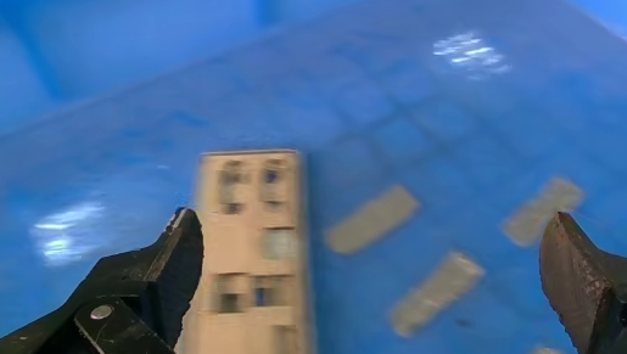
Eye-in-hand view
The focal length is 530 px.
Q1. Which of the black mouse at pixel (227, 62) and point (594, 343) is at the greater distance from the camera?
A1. This photo doesn't show any black mouse.

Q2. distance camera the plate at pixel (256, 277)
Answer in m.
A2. About 0.220 m.

